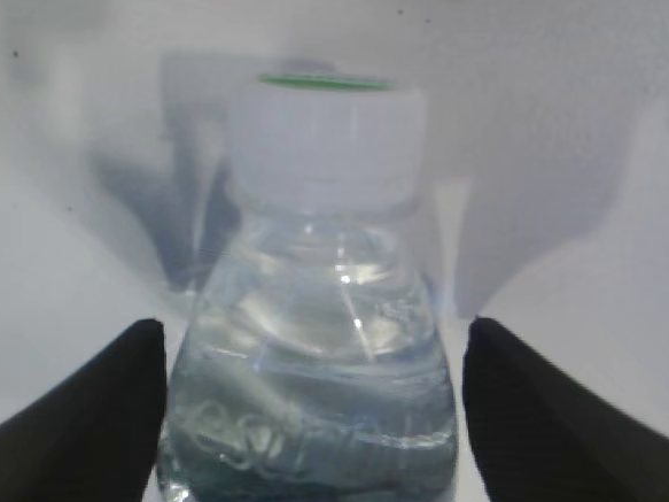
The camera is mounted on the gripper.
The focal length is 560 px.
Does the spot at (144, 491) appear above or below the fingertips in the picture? Below
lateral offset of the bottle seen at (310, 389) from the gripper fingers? Left: 0.001 metres
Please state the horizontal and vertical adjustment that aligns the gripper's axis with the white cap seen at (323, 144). Right: 0.001 metres, then up: 0.043 metres
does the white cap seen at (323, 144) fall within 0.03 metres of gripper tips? No
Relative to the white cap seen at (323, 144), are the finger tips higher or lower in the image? Lower
